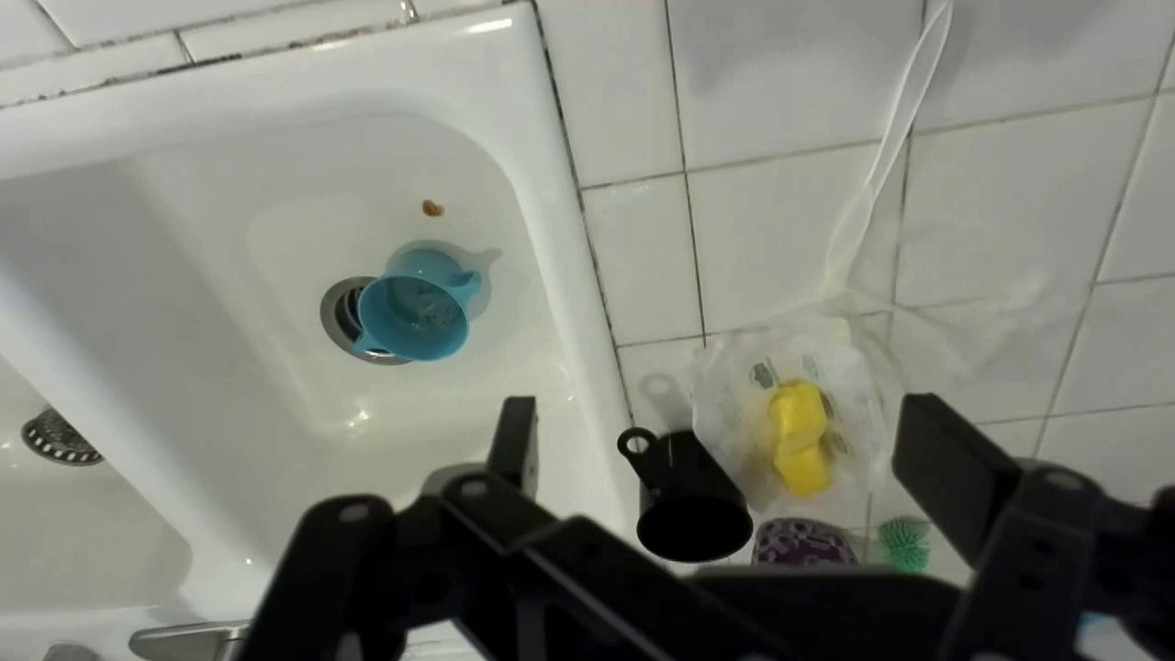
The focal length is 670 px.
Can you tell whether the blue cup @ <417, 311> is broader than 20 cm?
no
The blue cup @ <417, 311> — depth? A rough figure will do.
61 cm
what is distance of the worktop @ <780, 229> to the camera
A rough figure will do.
37 cm
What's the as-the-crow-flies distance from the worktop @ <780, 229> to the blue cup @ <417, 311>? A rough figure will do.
36 cm
